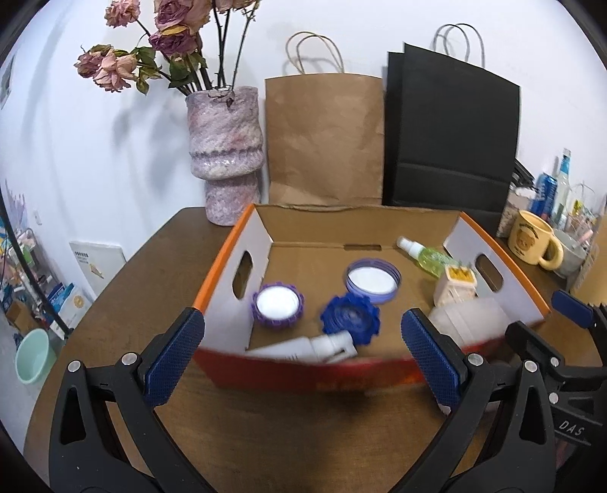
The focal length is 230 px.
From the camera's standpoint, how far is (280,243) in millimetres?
346

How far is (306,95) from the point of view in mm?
334

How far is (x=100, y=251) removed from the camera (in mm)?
627

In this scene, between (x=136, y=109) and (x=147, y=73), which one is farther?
(x=136, y=109)

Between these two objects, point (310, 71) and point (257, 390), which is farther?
point (310, 71)

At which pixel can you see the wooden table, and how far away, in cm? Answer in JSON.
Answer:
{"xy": [159, 262], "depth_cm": 31.3}

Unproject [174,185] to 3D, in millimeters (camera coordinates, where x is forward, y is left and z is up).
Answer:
(487, 303, 131)

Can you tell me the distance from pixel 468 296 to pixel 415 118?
25.7 cm

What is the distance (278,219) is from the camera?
1.071 feet

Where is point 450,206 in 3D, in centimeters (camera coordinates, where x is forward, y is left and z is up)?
(34.4, -25.6, 5.8)

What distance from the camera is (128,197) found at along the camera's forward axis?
514 mm

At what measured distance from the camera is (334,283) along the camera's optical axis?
280 millimetres

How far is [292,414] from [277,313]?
0.098 metres

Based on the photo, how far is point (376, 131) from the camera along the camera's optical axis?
0.345 meters

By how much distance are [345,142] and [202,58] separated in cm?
26.4

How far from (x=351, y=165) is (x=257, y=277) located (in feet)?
0.778

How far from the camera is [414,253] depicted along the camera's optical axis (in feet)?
0.988

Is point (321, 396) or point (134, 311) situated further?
point (134, 311)
